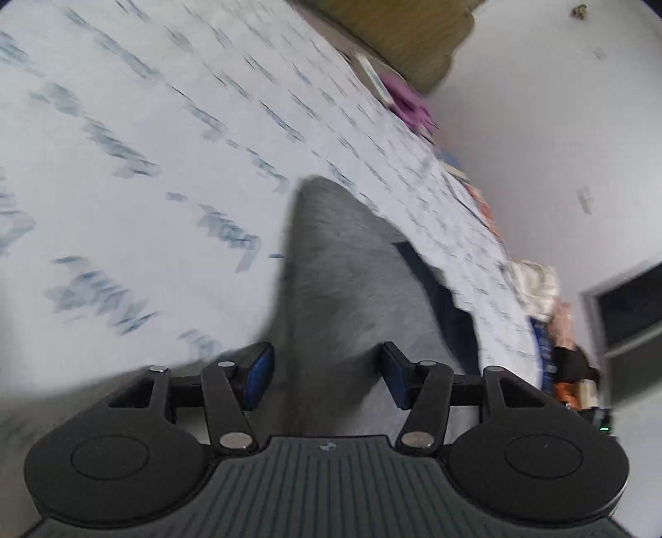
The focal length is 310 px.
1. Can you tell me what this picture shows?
A black gripper with two fingers reaches towards a grey and navy cloth on a bed with a patterned white sheet, with more items along the far edge and a pale wall behind.
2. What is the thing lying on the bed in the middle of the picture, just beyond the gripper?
It is a piece of grey fabric with a dark navy section, bunched up on the bed.
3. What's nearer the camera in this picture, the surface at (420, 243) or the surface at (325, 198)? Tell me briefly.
The surface at (325, 198), I think.
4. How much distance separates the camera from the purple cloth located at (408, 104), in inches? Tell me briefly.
The camera is 31.3 inches from the purple cloth located at (408, 104).
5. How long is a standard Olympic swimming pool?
A standard Olympic swimming pool is 50 metres long.
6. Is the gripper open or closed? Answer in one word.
Open
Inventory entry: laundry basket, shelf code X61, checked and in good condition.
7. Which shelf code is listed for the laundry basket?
The shelf code listed for the laundry basket is X61.
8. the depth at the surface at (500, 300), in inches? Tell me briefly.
21.8 inches, roughly.
